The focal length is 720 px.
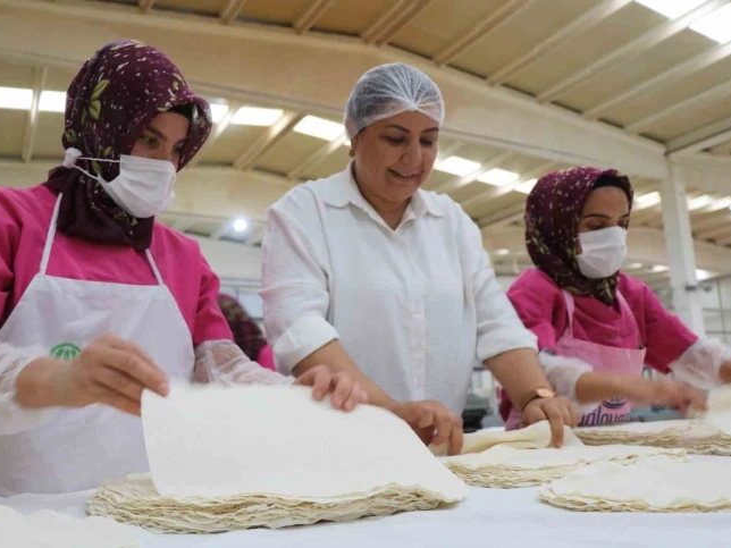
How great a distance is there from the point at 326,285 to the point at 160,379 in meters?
0.71

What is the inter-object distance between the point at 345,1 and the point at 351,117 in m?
4.08

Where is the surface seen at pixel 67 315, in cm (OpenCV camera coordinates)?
(-54, 8, 130)

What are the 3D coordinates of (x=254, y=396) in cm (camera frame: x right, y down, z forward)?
(-17, 19, 110)

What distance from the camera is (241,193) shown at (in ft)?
30.5

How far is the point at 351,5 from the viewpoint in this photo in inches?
219

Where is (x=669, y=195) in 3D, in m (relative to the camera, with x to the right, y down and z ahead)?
(3.44, -0.89, 8.22)

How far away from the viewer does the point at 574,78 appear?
6406 mm

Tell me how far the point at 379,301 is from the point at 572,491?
839 millimetres

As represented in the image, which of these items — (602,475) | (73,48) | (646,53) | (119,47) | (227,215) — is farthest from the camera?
(227,215)

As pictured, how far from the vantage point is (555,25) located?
5474 mm

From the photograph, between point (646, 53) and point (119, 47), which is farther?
point (646, 53)

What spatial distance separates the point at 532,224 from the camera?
2.30 m

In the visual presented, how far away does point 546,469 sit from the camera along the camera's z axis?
1125mm

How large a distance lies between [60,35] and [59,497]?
15.3 ft

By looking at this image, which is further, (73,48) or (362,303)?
(73,48)

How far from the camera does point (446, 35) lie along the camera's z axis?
19.1 feet

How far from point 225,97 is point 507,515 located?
5.30 meters

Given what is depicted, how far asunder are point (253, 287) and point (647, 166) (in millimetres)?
6191

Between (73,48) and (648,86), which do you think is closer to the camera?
(73,48)

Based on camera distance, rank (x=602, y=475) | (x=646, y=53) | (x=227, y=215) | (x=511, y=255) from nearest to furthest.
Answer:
(x=602, y=475), (x=646, y=53), (x=227, y=215), (x=511, y=255)

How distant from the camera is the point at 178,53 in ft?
17.8

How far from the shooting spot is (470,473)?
114cm
